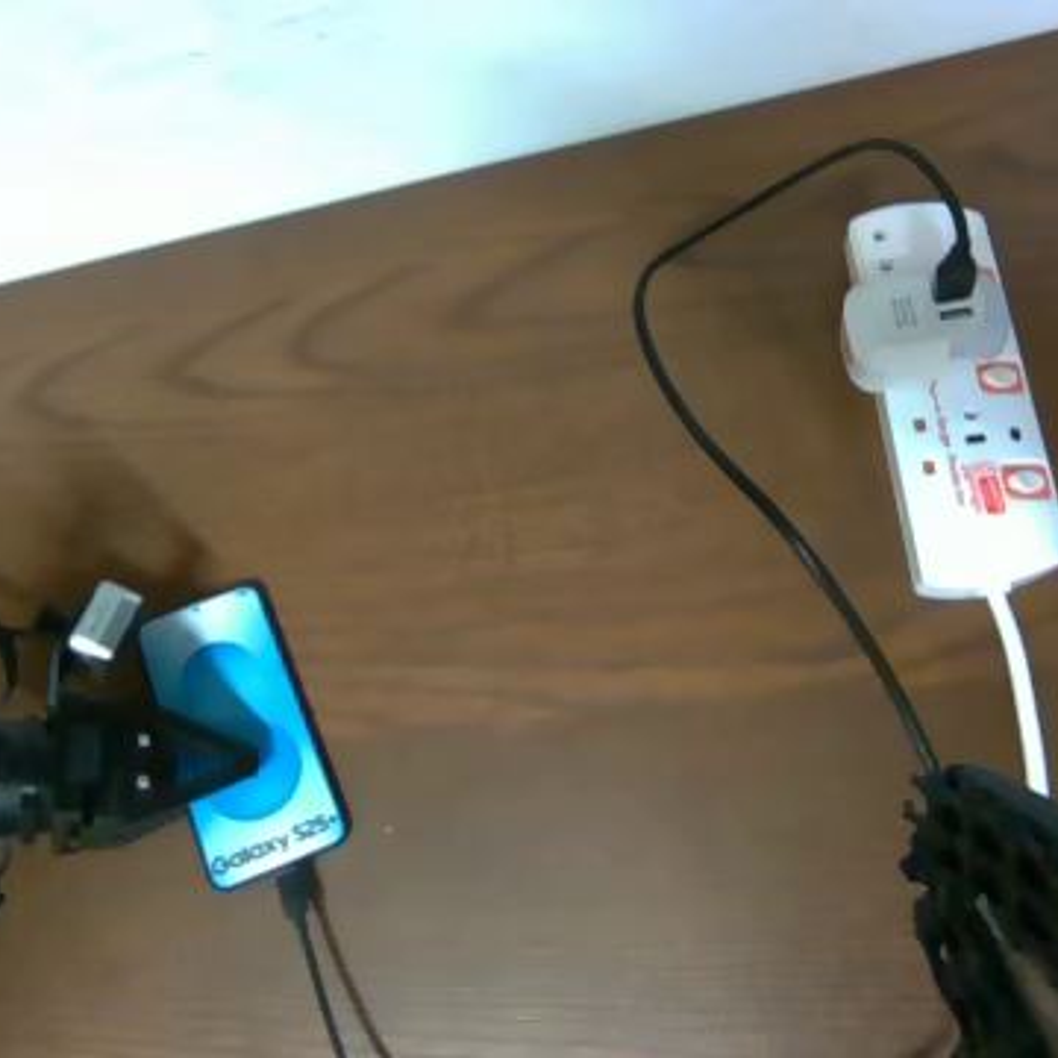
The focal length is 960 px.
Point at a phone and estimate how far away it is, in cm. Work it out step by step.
Position in the image: (218, 659)
Endpoints: (189, 607), (286, 865)
Apparent size = sqrt((286 - 189)^2 + (865 - 607)^2) = 276 px
True size ≈ 15.8 cm
Depth = focal length * true size / apparent size = 960 * 15.8 / 276 = 55.0 cm
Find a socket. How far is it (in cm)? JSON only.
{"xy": [968, 454], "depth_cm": 44.9}
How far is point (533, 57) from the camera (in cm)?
53.4
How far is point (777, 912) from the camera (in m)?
0.437
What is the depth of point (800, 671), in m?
0.466
